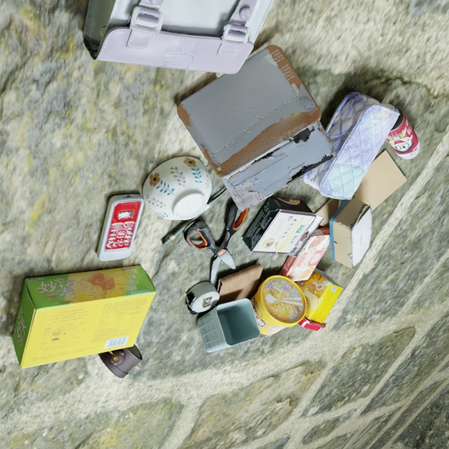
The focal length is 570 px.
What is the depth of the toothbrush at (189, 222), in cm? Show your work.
Edges: (162, 243), (226, 188)
Real size across the view ≈ 14.9 cm
Size in the image = √((226 − 162)² + (243 − 188)²) = 84 px
Depth = focal length × real size / size in the image = 570 × 14.9 / 84 = 101.1 cm
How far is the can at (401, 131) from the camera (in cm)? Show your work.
Edges: (400, 110), (409, 159)
Real size across the view ≈ 10.0 cm
Size in the image = √((409 − 400)² + (159 − 110)²) = 50 px
Depth = focal length × real size / size in the image = 570 × 10.0 / 50 = 114.0 cm
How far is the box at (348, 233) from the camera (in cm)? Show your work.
Edges: (353, 197), (346, 267)
Real size across the view ≈ 15.1 cm
Size in the image = √((353 − 346)² + (267 − 197)²) = 70 px
Depth = focal length × real size / size in the image = 570 × 15.1 / 70 = 123.0 cm
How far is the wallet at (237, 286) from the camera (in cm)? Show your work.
Edges: (217, 288), (263, 269)
Real size across the view ≈ 10.8 cm
Size in the image = √((263 − 217)² + (288 − 269)²) = 50 px
Depth = focal length × real size / size in the image = 570 × 10.8 / 50 = 123.1 cm
